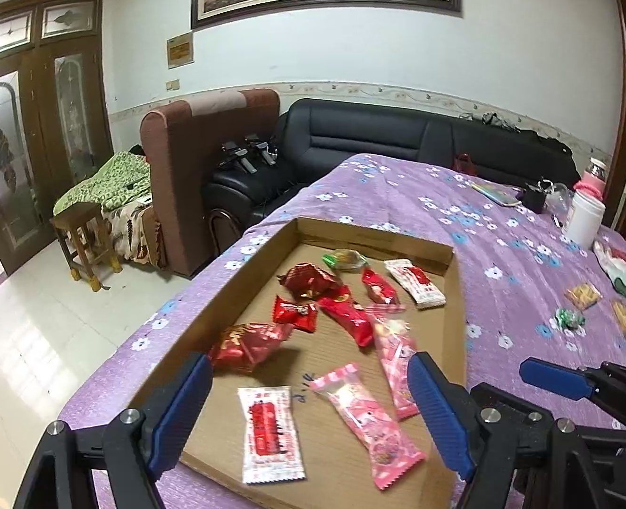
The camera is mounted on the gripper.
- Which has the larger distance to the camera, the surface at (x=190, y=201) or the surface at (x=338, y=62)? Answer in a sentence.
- Comparing how far the surface at (x=190, y=201) and the surface at (x=338, y=62) are from the camera, the farther is the surface at (x=338, y=62).
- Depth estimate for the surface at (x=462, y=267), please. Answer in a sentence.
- Measured from the camera, the surface at (x=462, y=267) is 35.2 cm away.
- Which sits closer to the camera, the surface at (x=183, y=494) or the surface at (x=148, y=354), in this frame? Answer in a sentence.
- Weighing the surface at (x=183, y=494) against the surface at (x=148, y=354) for camera distance, the nearer is the surface at (x=183, y=494).
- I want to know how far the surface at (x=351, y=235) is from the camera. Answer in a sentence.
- The distance from the camera to the surface at (x=351, y=235) is 35.5 cm.
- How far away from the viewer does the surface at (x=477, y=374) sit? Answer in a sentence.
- The surface at (x=477, y=374) lies at roughly 21.4 cm from the camera.
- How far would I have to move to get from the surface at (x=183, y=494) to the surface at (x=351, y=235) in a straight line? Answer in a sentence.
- distance from the surface at (x=183, y=494) to the surface at (x=351, y=235) is roughly 31.7 cm
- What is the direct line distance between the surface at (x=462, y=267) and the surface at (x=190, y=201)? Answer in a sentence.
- Measured point to point, the surface at (x=462, y=267) and the surface at (x=190, y=201) are 127.1 cm apart.
